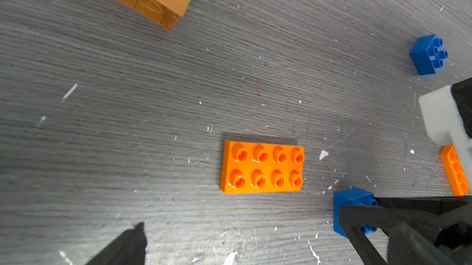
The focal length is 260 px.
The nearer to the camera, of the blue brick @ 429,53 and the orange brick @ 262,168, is the orange brick.
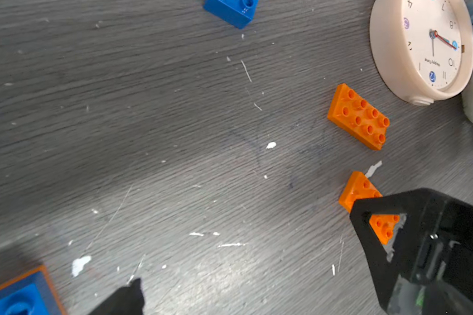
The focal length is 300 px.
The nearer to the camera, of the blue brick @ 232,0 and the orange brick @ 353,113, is the blue brick.
